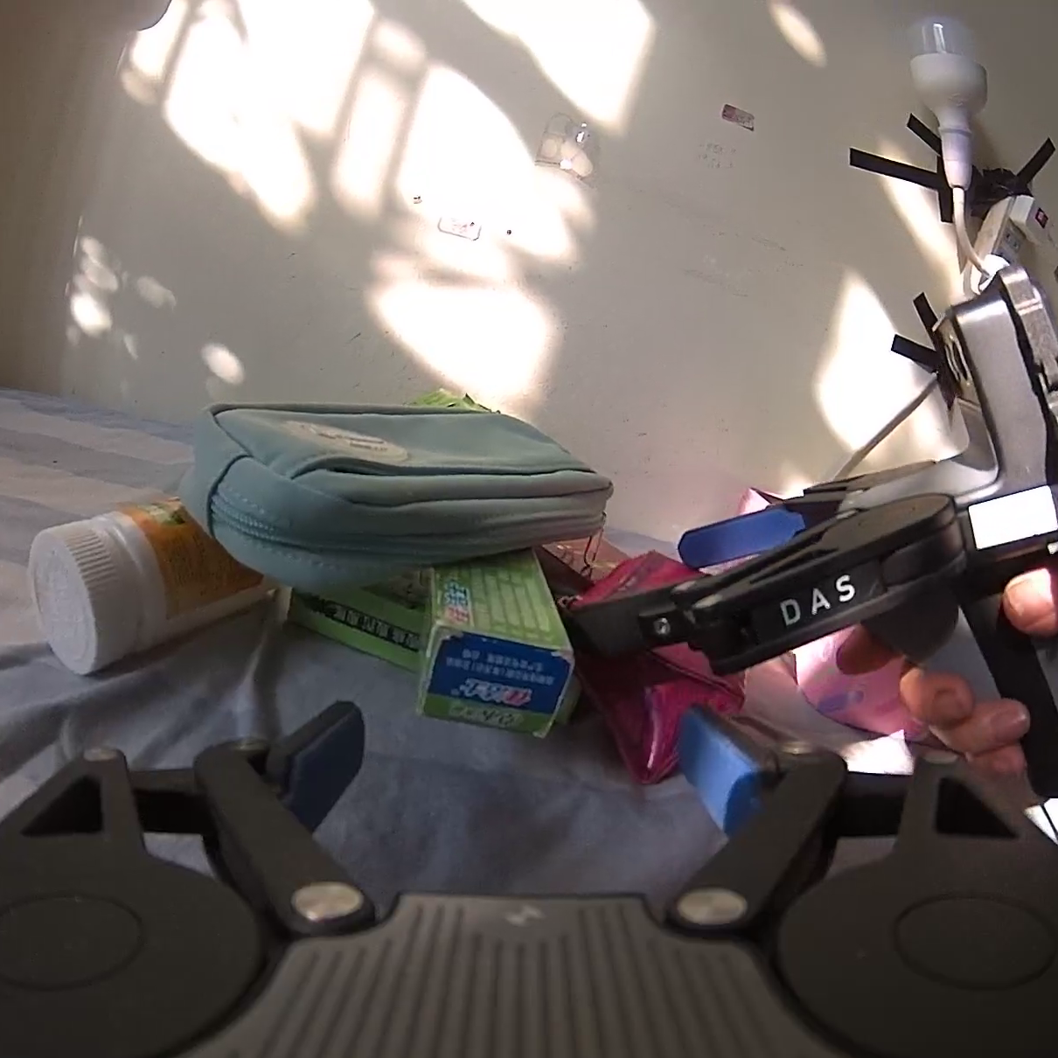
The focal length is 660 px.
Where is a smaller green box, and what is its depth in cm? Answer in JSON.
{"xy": [497, 661], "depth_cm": 17.5}
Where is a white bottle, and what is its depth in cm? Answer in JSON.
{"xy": [133, 578], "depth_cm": 18.3}
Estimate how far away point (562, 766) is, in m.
0.219
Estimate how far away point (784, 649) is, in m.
0.160
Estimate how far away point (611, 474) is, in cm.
55.2
